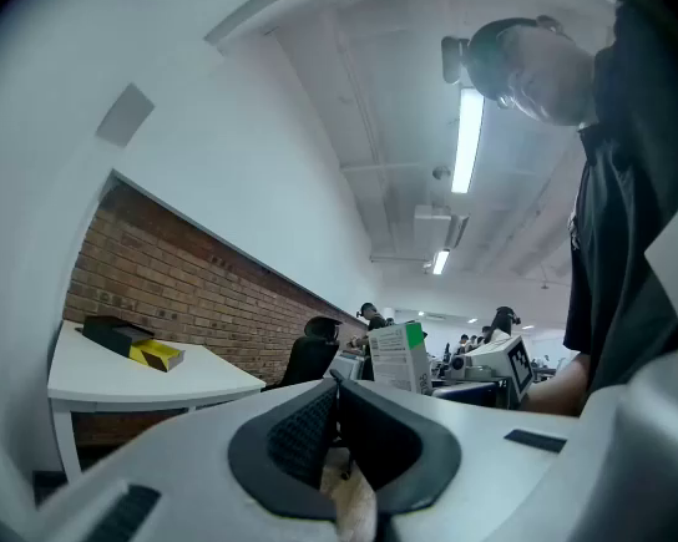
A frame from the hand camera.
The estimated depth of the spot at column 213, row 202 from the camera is 93.5 cm.
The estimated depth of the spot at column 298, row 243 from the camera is 174.0 cm.
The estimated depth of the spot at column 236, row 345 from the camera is 127.4 cm.
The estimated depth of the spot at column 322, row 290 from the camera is 224.9 cm.
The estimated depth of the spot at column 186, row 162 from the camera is 73.8 cm.
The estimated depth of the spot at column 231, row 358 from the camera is 122.6 cm.
